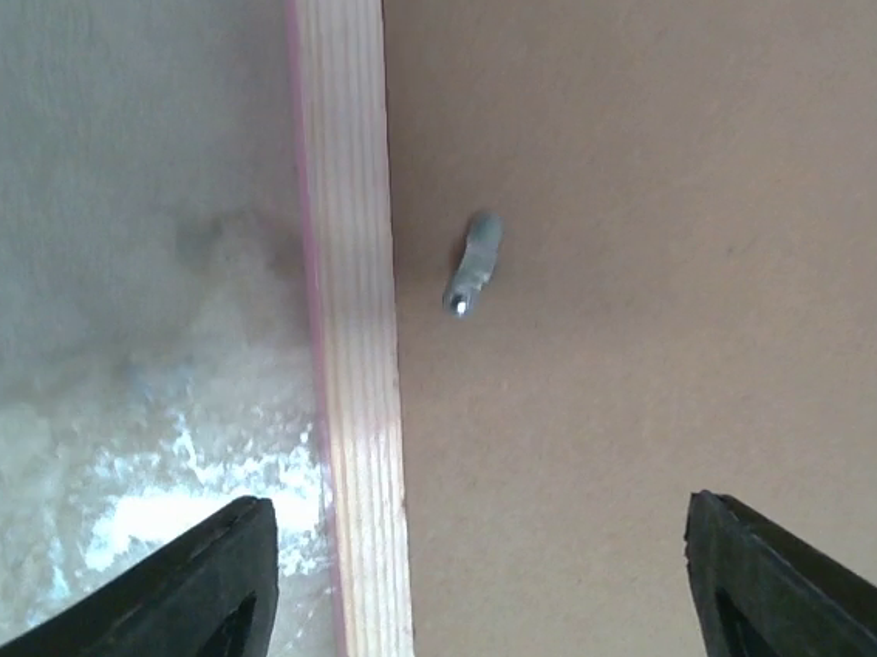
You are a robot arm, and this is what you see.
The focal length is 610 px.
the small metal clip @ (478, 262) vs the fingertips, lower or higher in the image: higher
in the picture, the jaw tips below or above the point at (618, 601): above
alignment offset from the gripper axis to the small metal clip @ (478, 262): left 0.1 cm and up 2.4 cm
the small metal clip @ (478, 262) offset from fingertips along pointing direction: 5.8 cm
